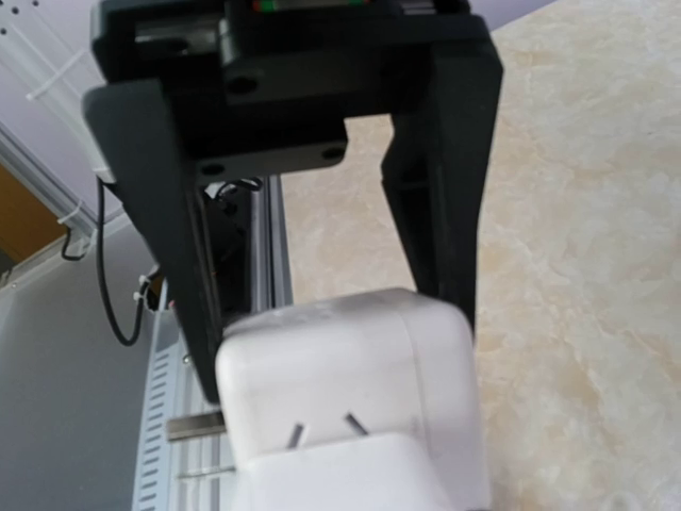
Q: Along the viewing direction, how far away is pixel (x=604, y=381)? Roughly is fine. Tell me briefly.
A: Measured from the camera, pixel (x=604, y=381) is 30 cm away.
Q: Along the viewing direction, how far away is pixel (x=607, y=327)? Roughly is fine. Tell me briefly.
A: Measured from the camera, pixel (x=607, y=327) is 32 cm away.
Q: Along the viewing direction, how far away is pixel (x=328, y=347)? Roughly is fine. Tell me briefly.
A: Measured from the camera, pixel (x=328, y=347) is 11 cm away.
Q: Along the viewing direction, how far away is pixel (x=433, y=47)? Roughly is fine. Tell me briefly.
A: Measured from the camera, pixel (x=433, y=47) is 13 cm away.
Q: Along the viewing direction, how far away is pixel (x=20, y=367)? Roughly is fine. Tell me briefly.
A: Measured from the camera, pixel (x=20, y=367) is 63 cm away.
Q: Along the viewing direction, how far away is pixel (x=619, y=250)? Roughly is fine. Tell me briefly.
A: Measured from the camera, pixel (x=619, y=250) is 34 cm away.
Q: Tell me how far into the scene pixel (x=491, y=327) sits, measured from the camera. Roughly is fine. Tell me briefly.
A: The estimated depth of pixel (x=491, y=327) from the camera is 36 cm.
